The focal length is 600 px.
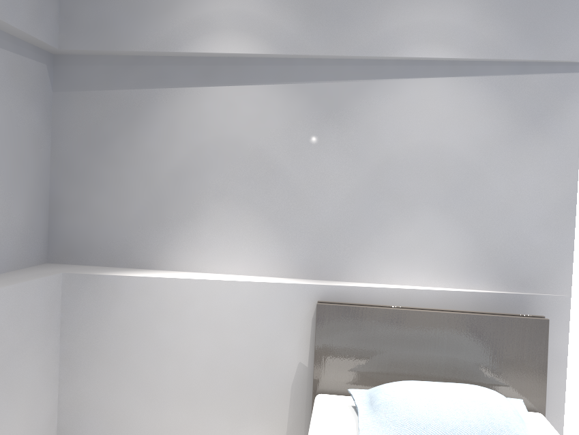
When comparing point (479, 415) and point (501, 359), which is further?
point (501, 359)

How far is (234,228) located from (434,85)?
3.96 feet

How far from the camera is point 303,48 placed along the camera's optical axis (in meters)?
2.92

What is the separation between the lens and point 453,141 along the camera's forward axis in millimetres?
2935

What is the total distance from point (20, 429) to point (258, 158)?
1.64 meters

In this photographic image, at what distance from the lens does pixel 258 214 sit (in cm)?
305

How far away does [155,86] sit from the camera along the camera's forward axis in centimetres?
308

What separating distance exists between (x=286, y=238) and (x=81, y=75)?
1.37m

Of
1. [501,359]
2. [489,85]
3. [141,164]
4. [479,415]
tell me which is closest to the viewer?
[479,415]

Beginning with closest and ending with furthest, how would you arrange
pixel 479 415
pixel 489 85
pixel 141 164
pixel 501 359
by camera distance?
pixel 479 415 → pixel 501 359 → pixel 489 85 → pixel 141 164

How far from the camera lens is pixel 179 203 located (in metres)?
3.09

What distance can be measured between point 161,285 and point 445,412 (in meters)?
1.40

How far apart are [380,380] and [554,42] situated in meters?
1.76

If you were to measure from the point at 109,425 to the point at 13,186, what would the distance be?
1231 millimetres

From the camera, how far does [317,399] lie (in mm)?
2710

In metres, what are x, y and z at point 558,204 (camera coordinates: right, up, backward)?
(1.28, 0.06, -2.90)

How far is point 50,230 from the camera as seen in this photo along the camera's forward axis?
3.17 meters

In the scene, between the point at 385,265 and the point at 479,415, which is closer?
the point at 479,415

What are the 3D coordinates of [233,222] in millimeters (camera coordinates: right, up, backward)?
(-285, -24, -3067)

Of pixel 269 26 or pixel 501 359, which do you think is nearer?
pixel 501 359

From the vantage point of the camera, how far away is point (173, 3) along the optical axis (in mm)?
2956

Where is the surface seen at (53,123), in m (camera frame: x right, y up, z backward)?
(-1.24, 0.50, -3.15)

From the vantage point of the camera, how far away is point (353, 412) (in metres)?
2.55
